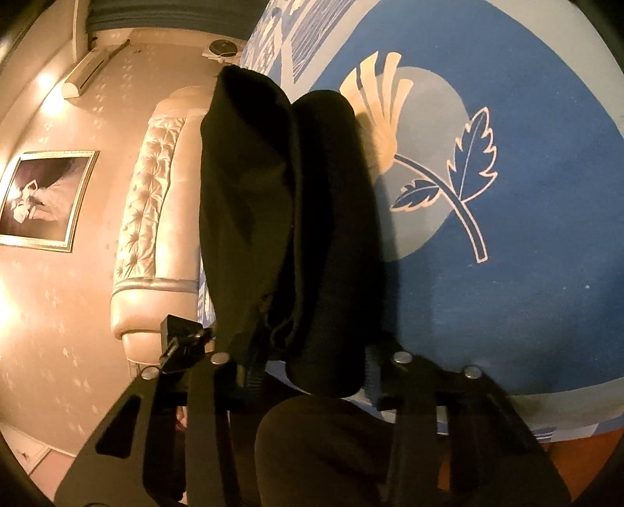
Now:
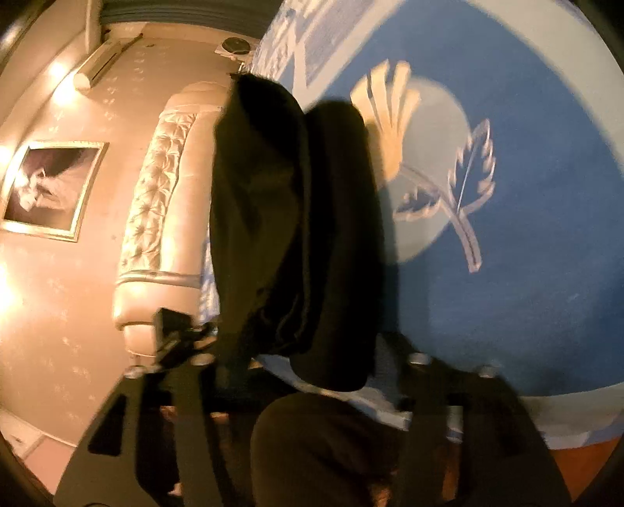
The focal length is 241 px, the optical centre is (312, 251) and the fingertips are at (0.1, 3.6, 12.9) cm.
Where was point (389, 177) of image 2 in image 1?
[384, 170]
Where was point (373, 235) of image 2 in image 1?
[372, 232]
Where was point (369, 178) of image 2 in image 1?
[363, 171]
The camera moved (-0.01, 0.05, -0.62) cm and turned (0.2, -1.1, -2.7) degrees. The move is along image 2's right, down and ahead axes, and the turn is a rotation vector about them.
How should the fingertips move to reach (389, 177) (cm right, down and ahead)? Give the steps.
Match in image 1: (384, 170)
Lens distortion: small
With the camera's turn undone = (384, 170) rotated by (-0.2, 1.1, 2.7) degrees = (393, 174)
Disparity in x = 393 - 389 = 4 px, too small to triangulate
Depth ≈ 12.6 cm
Right of the camera ≈ 4.3 cm
Down from the camera ≈ -4.1 cm
Offset = (right, down, depth) - fingertips = (4.3, -4.1, 12.6) - (0.1, 3.6, 12.9) = (4.2, -7.7, -0.3) cm
Would closing now pinch that exact spot? no
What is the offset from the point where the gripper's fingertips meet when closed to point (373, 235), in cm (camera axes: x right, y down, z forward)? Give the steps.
Match in image 1: (372, 232)
Lens distortion: small
With the camera's turn undone = (372, 232) rotated by (-0.2, 1.1, 2.7) degrees = (378, 236)
Disparity in x = 378 - 373 = 5 px, too small to triangulate
Depth ≈ 12.1 cm
Right of the camera = (x - centre x) * depth / focal length = (373 - 312) * 12.1 / 241 = 3.1 cm
Down from the camera = (y - centre y) * depth / focal length = (235 - 251) * 12.1 / 241 = -0.8 cm
Offset = (right, down, depth) - fingertips = (3.1, -0.8, 12.1) - (0.1, 3.6, 12.9) = (3.0, -4.4, -0.8) cm
Would closing now pinch that exact spot? no
